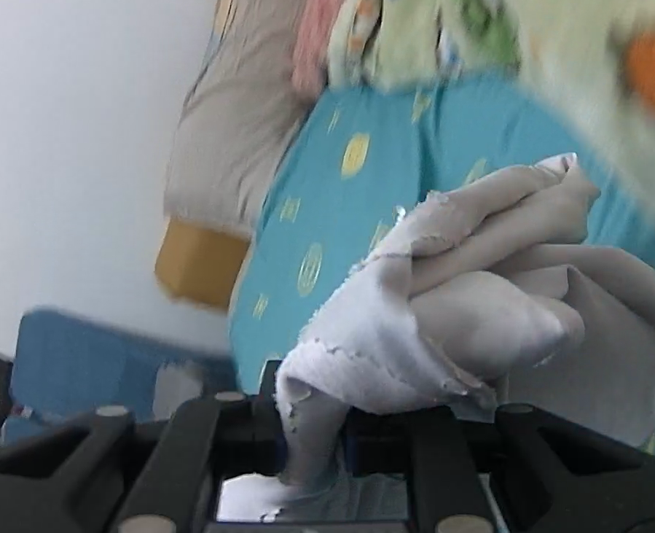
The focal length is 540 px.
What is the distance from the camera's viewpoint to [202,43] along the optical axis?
1.27 meters

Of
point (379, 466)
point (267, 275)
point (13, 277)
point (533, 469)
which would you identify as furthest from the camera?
point (13, 277)

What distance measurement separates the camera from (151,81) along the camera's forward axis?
4.182 feet

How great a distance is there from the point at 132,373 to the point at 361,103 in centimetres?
108.7

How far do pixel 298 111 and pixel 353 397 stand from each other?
1.11 metres

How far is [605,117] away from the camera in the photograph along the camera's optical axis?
0.30 m

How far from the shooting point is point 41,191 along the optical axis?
130.9 centimetres

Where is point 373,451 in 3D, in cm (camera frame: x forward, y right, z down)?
(9.2, 0.8, 3.3)

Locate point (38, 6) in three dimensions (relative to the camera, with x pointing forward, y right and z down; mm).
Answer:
(1121, -730, -655)

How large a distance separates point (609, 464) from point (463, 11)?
0.54 metres

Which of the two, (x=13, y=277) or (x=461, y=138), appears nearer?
(x=461, y=138)

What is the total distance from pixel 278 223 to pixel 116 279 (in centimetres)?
64.3

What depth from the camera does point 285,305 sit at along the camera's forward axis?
943 mm

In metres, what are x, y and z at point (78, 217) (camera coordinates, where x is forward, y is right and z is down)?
(1.364, -0.677, -0.130)

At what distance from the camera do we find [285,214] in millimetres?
1069

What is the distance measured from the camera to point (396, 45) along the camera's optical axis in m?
0.68

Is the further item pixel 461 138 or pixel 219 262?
pixel 219 262

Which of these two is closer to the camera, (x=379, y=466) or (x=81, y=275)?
(x=379, y=466)

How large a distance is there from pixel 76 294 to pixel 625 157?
4.834 feet

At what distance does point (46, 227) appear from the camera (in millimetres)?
1350

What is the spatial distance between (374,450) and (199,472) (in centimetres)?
3.4

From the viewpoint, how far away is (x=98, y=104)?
1.26 m

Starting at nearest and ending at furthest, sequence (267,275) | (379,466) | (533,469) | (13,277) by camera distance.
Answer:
(533,469), (379,466), (267,275), (13,277)
